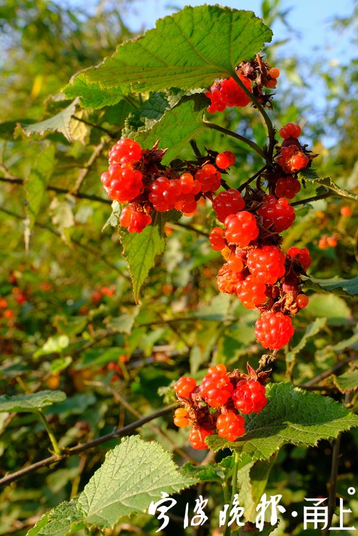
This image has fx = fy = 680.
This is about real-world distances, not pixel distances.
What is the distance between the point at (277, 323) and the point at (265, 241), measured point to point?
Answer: About 27 mm.
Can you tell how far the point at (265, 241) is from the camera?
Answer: 219 mm or so.
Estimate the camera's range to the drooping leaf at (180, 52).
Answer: I'd say 211 mm.
